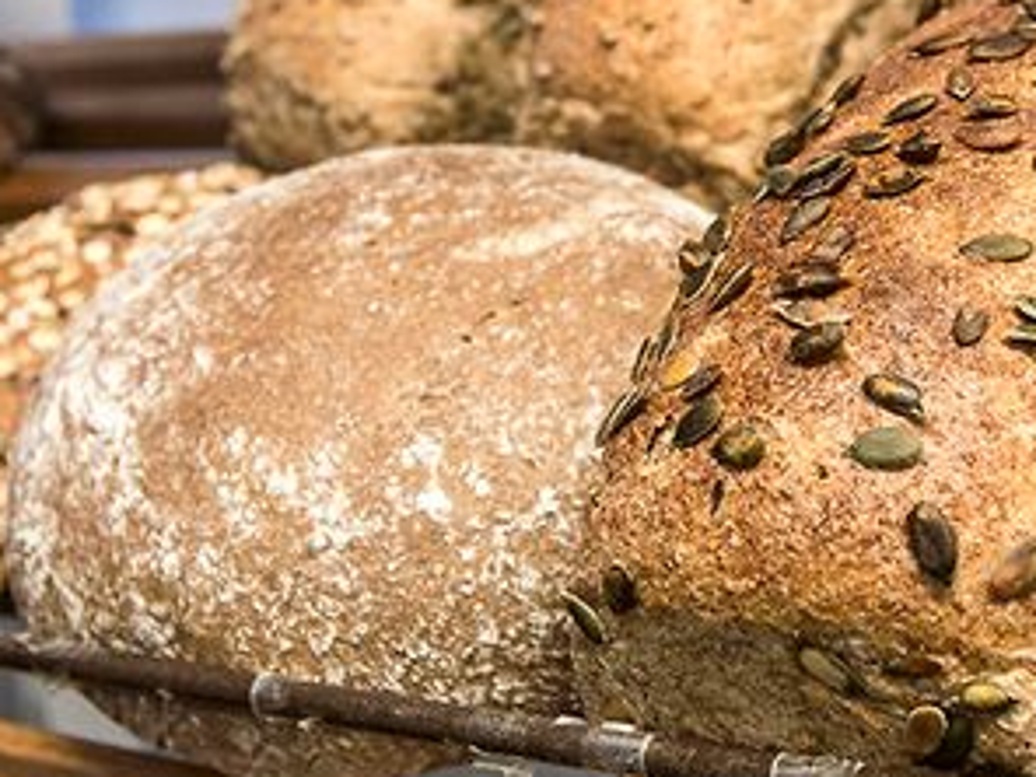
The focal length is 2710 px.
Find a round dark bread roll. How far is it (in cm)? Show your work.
Location: (341, 442)
Endpoints: (96, 694), (635, 176)
Apparent size = √((635 - 96)² + (694 - 176)²) = 748 px
Physical size ≈ 18.4 cm
Depth = focal length · physical size / apparent size = 2710 · 18.4 / 748 = 66.7 cm
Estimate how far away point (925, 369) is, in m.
0.555
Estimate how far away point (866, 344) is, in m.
0.561
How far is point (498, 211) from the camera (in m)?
0.695
